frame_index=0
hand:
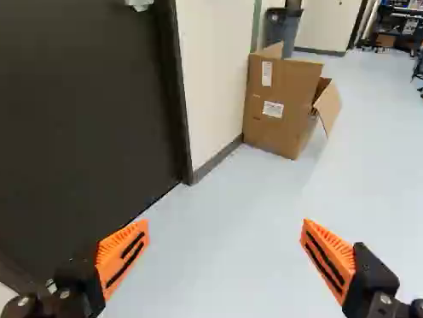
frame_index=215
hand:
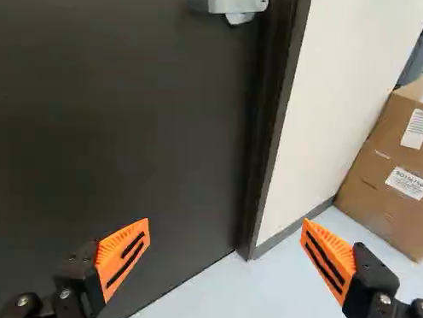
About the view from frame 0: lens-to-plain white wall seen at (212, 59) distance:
111.8 centimeters
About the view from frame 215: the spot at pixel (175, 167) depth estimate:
50.2 centimeters
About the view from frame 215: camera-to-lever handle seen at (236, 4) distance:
34.7 centimeters
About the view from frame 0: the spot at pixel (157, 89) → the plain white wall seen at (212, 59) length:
35.0 centimeters
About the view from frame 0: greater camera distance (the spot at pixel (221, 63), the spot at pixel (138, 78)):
The spot at pixel (221, 63)
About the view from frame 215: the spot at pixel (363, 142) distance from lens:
92.1 centimeters
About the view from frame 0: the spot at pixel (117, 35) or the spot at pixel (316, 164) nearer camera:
The spot at pixel (117, 35)
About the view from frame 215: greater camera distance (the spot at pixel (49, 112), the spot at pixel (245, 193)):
The spot at pixel (245, 193)
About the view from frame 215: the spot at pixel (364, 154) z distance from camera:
93.2 centimeters
